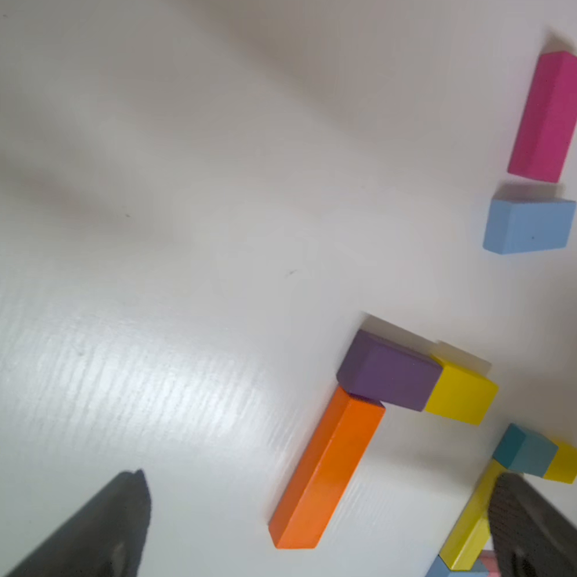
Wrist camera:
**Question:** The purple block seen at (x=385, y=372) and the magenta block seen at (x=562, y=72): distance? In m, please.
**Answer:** Approx. 0.173 metres.

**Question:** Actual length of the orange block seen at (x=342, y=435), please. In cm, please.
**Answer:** Approx. 9.0 centimetres.

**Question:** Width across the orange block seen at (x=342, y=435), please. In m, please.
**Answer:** Approx. 0.031 metres.

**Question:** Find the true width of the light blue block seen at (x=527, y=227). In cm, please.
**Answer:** Approx. 2.8 centimetres.

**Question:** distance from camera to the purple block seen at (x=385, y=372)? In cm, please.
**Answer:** Approx. 20.8 centimetres.

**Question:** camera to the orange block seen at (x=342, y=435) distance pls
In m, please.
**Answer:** Approx. 0.208 metres.

